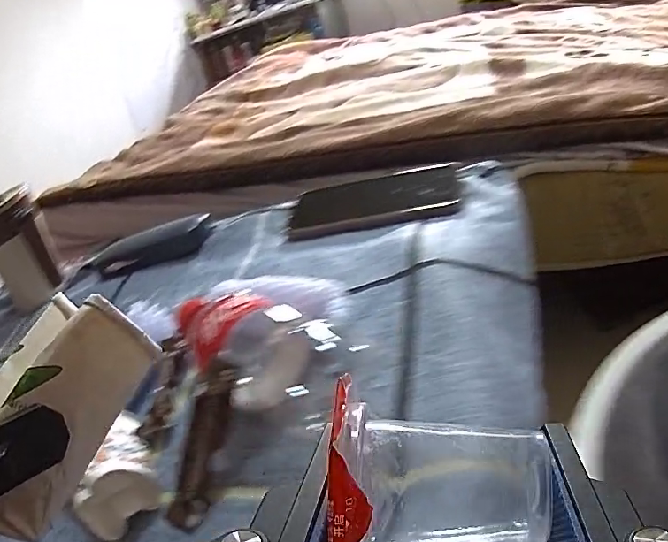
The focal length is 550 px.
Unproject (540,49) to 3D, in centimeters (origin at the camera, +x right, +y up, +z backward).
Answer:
(47.0, 54.2, -116.6)

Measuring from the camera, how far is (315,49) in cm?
193.5

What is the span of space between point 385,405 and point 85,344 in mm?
163

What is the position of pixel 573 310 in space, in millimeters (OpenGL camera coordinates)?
(463, -75, -989)

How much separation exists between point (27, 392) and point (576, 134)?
74.2cm

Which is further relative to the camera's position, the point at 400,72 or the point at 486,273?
the point at 400,72

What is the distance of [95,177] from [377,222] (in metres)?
0.742

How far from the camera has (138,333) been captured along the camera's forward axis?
169mm

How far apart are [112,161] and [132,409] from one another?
3.163 feet

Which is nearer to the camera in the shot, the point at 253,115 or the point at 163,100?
the point at 253,115

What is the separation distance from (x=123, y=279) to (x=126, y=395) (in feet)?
1.318

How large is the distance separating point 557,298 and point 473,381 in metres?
0.852

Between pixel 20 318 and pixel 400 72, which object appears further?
pixel 400 72

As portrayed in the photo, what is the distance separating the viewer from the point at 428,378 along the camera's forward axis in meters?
0.275

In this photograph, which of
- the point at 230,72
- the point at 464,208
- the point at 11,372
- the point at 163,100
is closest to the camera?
the point at 11,372

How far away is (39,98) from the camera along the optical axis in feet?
5.423

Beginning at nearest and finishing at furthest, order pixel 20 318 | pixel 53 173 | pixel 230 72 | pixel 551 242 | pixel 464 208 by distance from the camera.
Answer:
1. pixel 464 208
2. pixel 20 318
3. pixel 551 242
4. pixel 53 173
5. pixel 230 72

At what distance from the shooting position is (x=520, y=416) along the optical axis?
9.62 inches

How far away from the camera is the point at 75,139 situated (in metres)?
1.829

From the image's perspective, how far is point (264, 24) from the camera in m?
2.532

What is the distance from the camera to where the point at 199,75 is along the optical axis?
2628 millimetres

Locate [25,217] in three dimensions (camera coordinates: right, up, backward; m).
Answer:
(-0.333, 0.061, -0.516)

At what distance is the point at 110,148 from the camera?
2.002m
